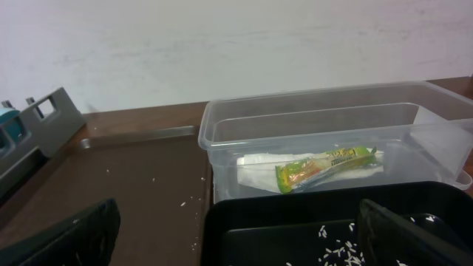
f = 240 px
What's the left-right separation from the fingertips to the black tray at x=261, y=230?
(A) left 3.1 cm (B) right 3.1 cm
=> B
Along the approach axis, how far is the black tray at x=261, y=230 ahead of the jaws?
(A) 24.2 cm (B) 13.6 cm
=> B
